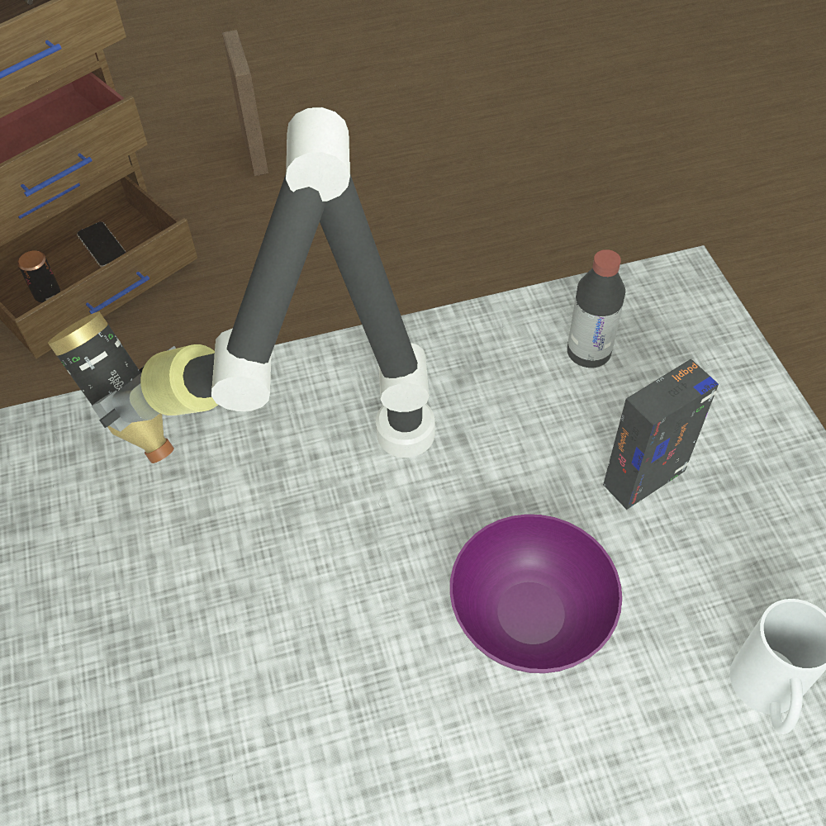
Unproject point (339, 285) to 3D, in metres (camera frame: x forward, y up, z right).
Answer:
(2.455, 0.321, -0.186)

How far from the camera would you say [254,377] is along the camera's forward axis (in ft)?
2.837

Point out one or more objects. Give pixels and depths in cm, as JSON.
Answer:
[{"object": "box", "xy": [658, 433], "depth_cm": 98.8}, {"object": "bowl", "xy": [535, 593], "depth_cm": 103.8}]

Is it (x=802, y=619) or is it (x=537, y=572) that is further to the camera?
(x=537, y=572)

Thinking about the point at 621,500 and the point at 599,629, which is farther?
the point at 621,500

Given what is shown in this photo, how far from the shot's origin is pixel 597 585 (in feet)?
3.325

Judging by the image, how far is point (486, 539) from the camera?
103.0 cm

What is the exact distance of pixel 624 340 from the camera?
1.243m

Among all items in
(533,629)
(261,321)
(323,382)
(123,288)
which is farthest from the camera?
(123,288)

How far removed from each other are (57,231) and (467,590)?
74.81 inches

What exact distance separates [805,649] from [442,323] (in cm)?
58.1

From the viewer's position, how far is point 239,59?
8.104 ft

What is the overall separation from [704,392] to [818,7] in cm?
268.0

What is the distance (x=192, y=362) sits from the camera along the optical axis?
0.931 m

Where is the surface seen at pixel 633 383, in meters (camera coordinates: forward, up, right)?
(1.203, 0.036, 0.272)

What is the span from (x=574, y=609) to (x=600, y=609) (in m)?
0.033

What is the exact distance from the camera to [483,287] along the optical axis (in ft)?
8.007

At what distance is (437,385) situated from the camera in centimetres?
120.7
